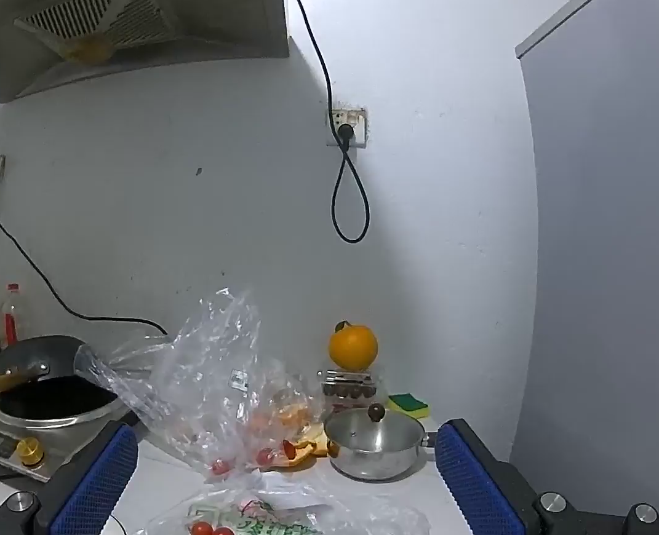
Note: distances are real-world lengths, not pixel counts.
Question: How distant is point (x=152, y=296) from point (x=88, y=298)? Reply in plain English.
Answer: About 181 millimetres apart.

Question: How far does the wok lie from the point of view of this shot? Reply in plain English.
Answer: I'd say 581 millimetres.

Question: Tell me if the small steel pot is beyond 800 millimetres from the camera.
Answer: No.

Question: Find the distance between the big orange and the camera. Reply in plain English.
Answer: About 700 millimetres from the camera.

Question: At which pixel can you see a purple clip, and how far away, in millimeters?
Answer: This image doesn't seem to have a purple clip in it.

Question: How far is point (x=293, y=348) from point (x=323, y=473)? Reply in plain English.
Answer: Just about 330 millimetres.

